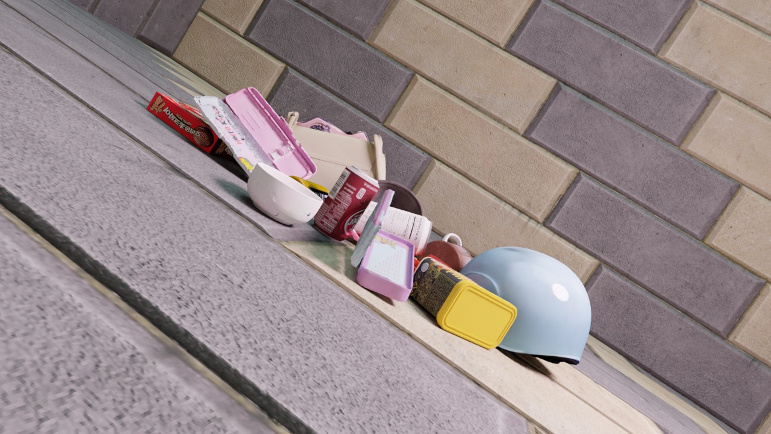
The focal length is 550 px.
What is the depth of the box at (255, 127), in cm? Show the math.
Endpoints: (195, 97), (315, 172)
Actual span ≈ 24.2 cm
Apparent span = √((315 − 195)² + (172 − 97)²) = 142 px
Depth = focal length × actual span / apparent span = 550 × 24.2 / 142 = 93.7 cm
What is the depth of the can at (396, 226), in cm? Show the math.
Endpoints: (362, 215), (429, 238)
Actual span ≈ 12.3 cm
Apparent span = √((429 − 362)² + (238 − 215)²) = 71 px
Depth = focal length × actual span / apparent span = 550 × 12.3 / 71 = 95.3 cm
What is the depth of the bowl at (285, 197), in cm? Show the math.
Endpoints: (249, 174), (314, 216)
Actual span ≈ 10.7 cm
Apparent span = √((314 − 249)² + (216 − 174)²) = 77 px
Depth = focal length × actual span / apparent span = 550 × 10.7 / 77 = 76.4 cm
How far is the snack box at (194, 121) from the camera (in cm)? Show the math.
Endpoints: (153, 96), (232, 154)
Actual span ≈ 17.8 cm
Apparent span = √((232 − 153)² + (154 − 96)²) = 98 px
Depth = focal length × actual span / apparent span = 550 × 17.8 / 98 = 99.9 cm
